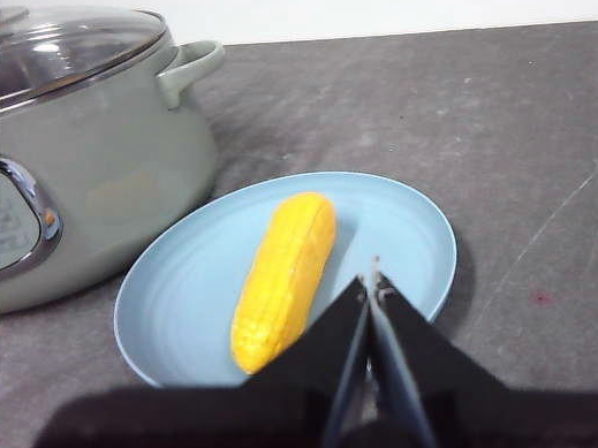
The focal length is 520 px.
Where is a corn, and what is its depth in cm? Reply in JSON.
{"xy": [271, 314], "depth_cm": 26.4}
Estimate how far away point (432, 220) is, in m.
0.343
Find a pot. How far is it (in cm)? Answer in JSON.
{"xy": [106, 149], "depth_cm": 31.6}
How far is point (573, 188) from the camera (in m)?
0.382
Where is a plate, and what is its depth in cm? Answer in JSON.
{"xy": [179, 295], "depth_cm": 33.0}
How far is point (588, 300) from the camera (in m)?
0.290
